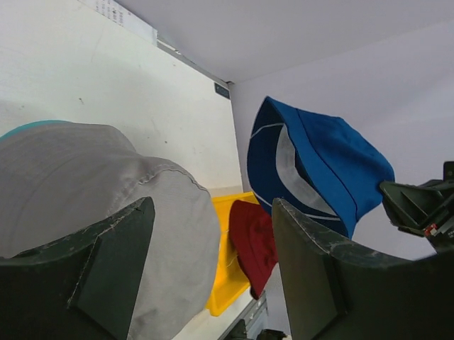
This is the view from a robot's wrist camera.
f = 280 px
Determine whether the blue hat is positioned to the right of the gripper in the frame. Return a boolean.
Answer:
True
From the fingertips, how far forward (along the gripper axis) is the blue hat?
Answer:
175mm
